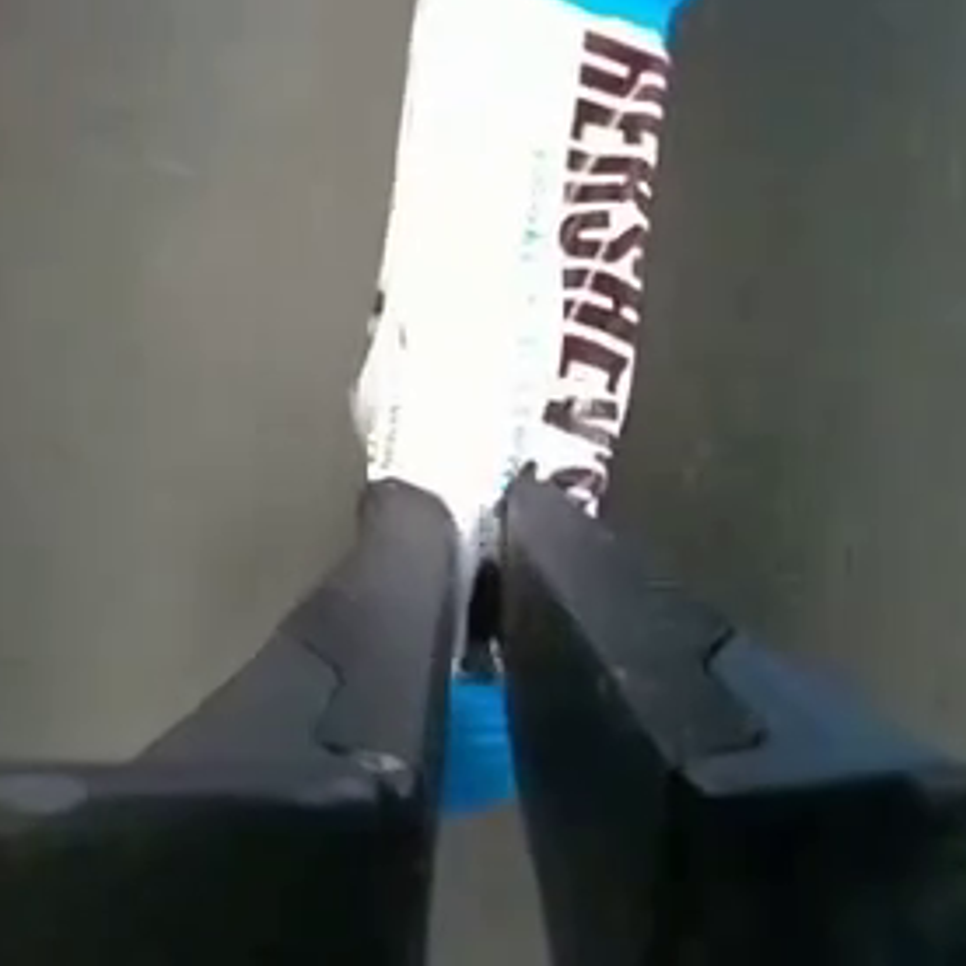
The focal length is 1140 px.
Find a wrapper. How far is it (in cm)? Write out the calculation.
Location: (502, 355)
Opposite edges: (393, 205), (641, 251)
Span in the image = sqrt((641 - 393)^2 + (251 - 205)^2) = 252 px
Real span: about 2.6 cm
Depth = focal length * real span / span in the image = 1140 * 2.6 / 252 = 11.8 cm
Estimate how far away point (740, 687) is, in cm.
6.6
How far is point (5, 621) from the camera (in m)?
0.206
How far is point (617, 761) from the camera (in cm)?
6.5
